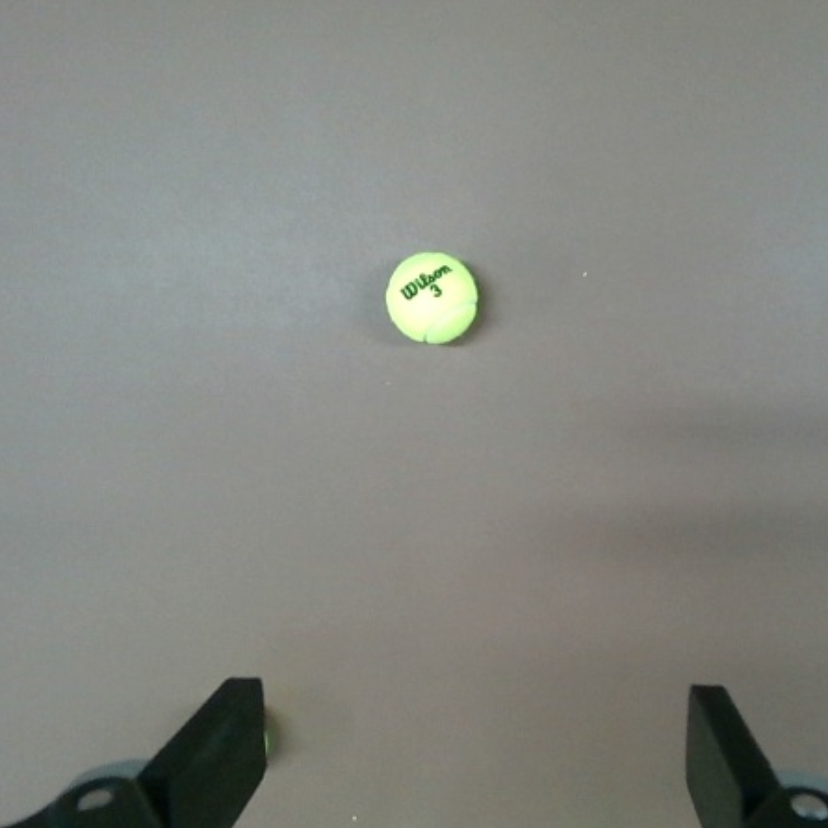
Q: in my own camera frame should I move up or down so I'm pointing straight at the ball
A: Up in the wrist-cam view.
Q: how far away is the ball from the camera in this shot
A: Close to 20.7 inches.
Q: How far is the ball displaced sideways from the gripper fingers?
A: I'd say 2.2 inches left.
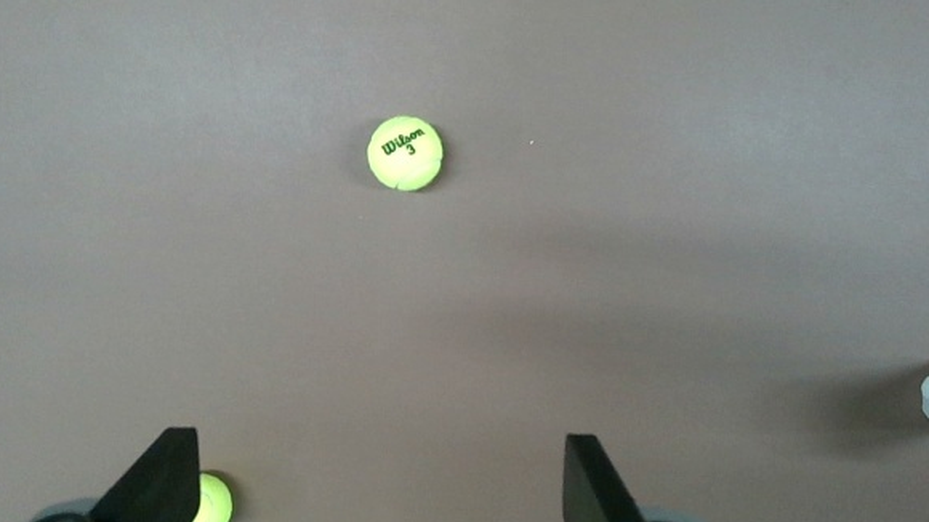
Q: in my own camera frame should I move up or down so I'm pointing straight at the ball at [404, 151]
A: Up in the wrist-cam view.
Q: how far away is the ball at [404, 151] from the camera in this shot
A: Close to 21.7 inches.
